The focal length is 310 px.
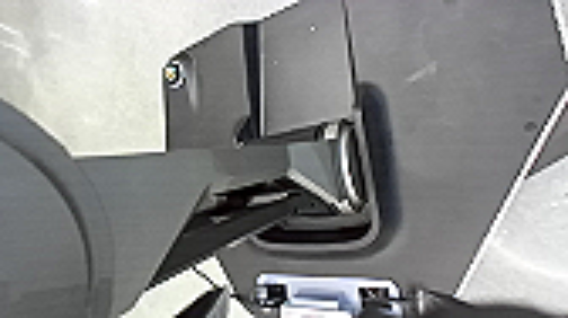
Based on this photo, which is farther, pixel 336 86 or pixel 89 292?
pixel 336 86

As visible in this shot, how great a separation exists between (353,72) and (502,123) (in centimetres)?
21.0

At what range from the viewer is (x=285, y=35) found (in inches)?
21.97

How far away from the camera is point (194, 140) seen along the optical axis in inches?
23.55

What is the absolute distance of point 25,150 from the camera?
10.3 centimetres

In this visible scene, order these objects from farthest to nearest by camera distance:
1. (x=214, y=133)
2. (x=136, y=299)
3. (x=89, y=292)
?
(x=214, y=133) → (x=136, y=299) → (x=89, y=292)

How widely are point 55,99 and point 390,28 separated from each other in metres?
1.421

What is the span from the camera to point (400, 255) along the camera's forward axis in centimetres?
38.5

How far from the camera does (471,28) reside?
367 millimetres

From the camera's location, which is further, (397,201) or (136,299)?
(397,201)

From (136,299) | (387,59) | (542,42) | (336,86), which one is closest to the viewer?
(136,299)

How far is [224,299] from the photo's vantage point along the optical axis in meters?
0.106

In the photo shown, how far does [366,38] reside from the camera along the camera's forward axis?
43.1 cm

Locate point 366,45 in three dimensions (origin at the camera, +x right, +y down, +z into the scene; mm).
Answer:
(117, -160, 429)

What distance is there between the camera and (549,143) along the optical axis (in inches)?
13.49

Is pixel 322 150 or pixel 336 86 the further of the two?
pixel 336 86

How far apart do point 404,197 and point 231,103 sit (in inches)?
13.20

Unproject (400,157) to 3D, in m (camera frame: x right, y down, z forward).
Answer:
(0.151, -0.002, 0.392)

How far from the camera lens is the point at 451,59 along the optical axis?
1.234ft

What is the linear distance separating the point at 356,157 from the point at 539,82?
20.9 centimetres

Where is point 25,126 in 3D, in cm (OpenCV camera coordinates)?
(-9.1, -1.1, 10.7)

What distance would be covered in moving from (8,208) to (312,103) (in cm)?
45.2

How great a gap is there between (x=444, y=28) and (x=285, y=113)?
26.5 centimetres
